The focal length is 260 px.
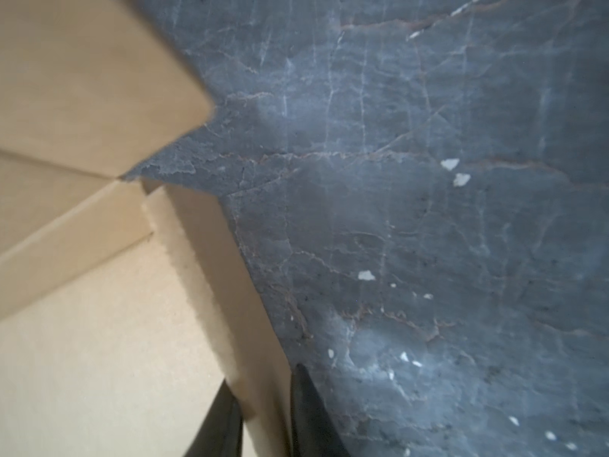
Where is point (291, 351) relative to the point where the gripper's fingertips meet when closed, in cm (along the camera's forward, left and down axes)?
(3.2, -0.8, 0.6)

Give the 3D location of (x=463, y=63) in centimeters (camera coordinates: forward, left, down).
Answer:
(10.9, -6.0, -6.0)

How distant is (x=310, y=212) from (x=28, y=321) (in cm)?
16.8

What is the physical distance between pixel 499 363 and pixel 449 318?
25mm

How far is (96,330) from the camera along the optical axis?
121 millimetres

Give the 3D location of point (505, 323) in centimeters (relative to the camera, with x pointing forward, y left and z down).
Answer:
(11.8, -8.0, 3.6)

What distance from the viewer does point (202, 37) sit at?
0.114 meters

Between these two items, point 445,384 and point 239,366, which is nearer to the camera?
point 239,366

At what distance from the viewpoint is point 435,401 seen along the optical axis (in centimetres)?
12.3

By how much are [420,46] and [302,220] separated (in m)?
0.080

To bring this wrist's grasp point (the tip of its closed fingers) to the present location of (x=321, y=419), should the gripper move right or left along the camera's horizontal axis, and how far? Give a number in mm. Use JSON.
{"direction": "right", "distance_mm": 19}

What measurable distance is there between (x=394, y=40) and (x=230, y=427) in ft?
0.454

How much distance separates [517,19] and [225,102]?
116 millimetres

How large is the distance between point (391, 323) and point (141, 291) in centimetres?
12.0

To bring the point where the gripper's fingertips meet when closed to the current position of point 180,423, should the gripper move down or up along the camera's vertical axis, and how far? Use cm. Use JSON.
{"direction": "down", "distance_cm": 4.4}

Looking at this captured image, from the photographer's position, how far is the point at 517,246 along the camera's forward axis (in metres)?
0.114

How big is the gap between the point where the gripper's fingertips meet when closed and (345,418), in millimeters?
59

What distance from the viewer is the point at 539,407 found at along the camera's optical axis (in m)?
0.120

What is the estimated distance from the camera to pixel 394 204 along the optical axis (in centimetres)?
11.6

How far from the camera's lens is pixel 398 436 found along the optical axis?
12.5 centimetres

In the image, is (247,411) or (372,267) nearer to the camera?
(247,411)

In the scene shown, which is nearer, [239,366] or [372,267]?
[239,366]

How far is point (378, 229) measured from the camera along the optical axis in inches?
4.63

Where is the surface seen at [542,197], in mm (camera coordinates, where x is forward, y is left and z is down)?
(112, -89, -11)

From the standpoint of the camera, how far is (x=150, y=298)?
11.8 cm
